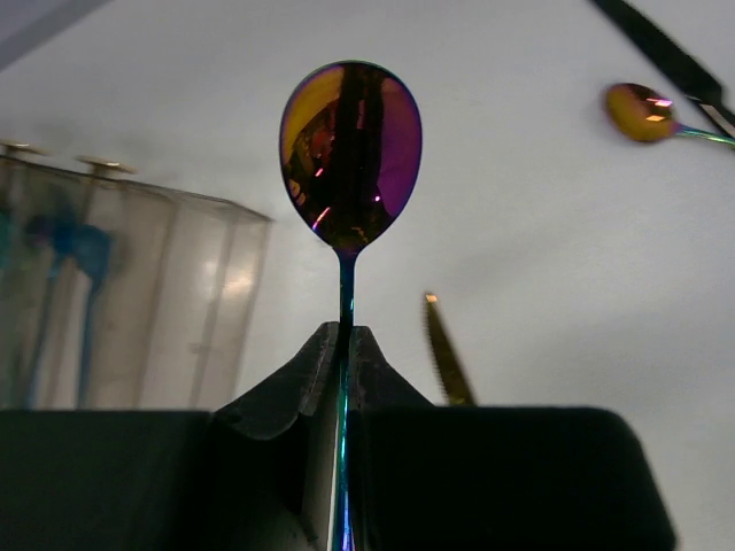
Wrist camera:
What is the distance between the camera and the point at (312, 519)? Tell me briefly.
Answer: Estimated at 6.9 cm.
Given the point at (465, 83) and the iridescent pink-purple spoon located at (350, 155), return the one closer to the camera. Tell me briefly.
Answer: The iridescent pink-purple spoon located at (350, 155).
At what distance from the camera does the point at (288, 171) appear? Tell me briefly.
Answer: About 11.7 cm from the camera.
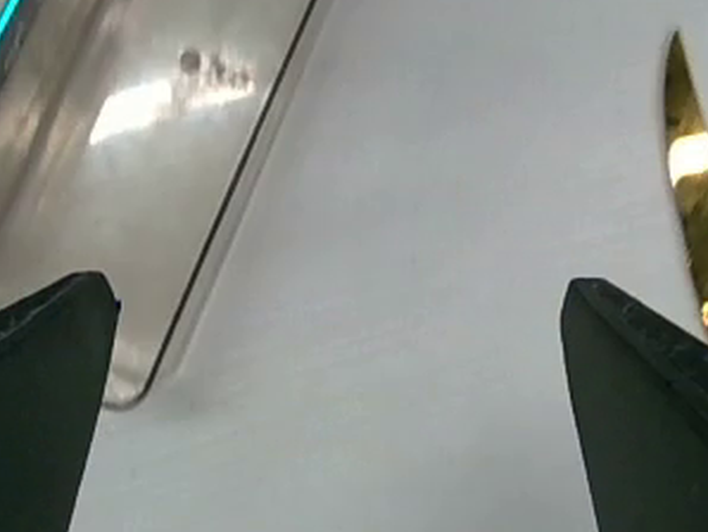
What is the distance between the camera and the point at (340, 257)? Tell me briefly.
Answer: Estimated at 33.9 cm.
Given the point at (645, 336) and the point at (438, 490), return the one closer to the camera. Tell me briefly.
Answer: The point at (645, 336).
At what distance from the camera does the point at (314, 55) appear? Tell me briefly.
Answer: About 33.8 cm from the camera.
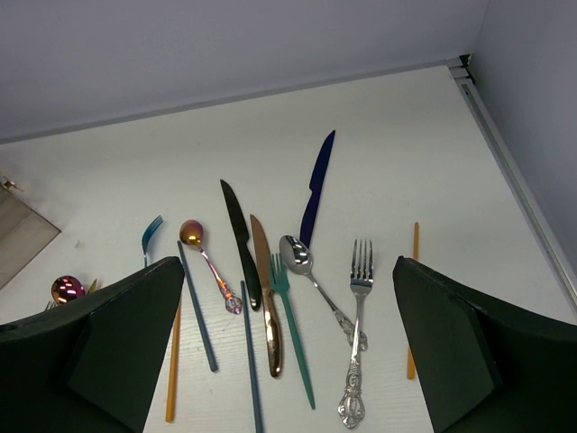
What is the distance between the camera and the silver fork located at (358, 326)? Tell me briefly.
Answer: Estimated at 39.5 cm.
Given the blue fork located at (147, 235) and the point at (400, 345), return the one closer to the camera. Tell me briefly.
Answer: The point at (400, 345).
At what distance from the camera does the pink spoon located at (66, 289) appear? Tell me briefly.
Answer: About 45.7 cm from the camera.
